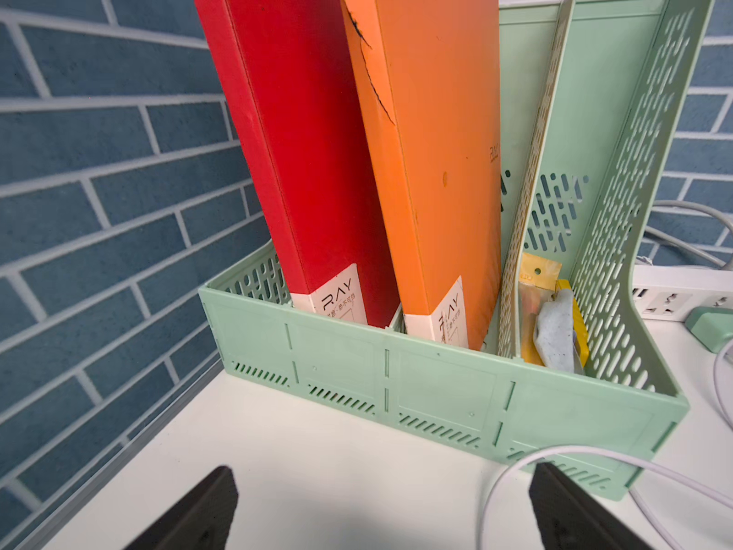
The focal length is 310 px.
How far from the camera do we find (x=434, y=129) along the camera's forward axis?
193mm

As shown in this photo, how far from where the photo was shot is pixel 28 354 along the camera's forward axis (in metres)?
0.227

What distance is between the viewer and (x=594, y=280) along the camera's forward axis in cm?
29.5

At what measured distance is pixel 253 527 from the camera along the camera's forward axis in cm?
7.4

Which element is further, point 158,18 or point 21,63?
point 158,18

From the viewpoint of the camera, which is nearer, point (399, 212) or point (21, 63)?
point (399, 212)

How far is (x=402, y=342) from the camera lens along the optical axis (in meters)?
0.198

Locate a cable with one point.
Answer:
(563, 449)

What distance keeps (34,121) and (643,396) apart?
39.7cm

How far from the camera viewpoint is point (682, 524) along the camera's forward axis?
172 millimetres

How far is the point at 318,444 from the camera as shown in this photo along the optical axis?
0.231 m

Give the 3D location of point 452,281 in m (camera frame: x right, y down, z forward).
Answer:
(0.065, 0.006, 0.225)

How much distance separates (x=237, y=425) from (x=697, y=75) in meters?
0.577

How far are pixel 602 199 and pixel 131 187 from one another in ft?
1.484

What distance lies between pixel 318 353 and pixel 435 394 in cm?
9.2

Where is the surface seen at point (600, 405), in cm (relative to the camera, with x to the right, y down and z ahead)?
(13.1, 6.9, 16.0)

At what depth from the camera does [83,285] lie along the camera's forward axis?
0.826 feet

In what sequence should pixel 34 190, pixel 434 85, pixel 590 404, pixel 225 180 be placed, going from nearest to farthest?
pixel 590 404 < pixel 434 85 < pixel 34 190 < pixel 225 180
